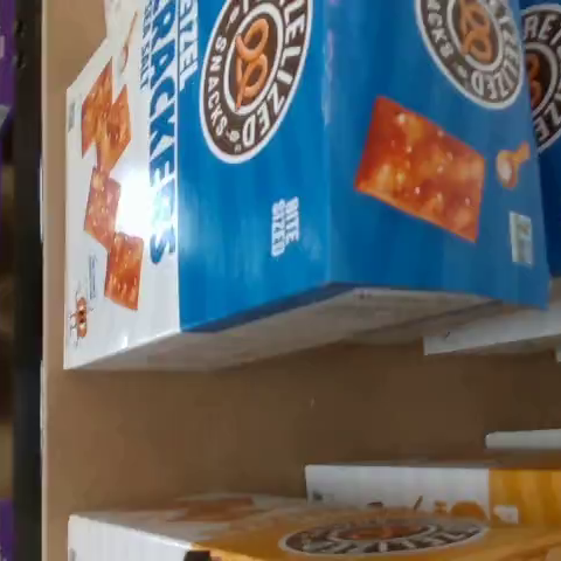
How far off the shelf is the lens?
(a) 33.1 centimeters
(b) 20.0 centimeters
a
